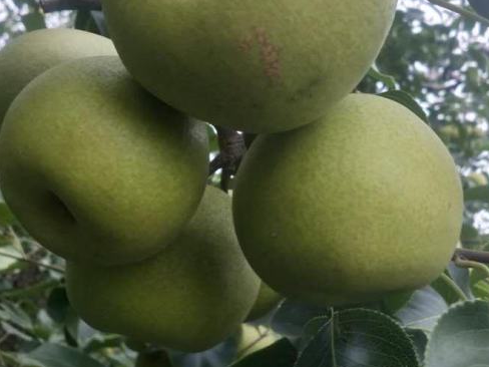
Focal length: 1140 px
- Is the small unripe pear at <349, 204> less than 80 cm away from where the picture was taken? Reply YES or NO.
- YES
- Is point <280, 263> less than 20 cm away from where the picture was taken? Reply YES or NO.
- NO
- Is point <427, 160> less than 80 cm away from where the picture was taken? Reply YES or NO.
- YES
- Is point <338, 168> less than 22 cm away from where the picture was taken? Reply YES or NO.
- NO
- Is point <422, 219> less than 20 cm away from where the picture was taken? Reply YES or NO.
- NO
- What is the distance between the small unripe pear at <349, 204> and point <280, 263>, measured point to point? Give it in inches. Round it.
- Around 1 in, point to point.
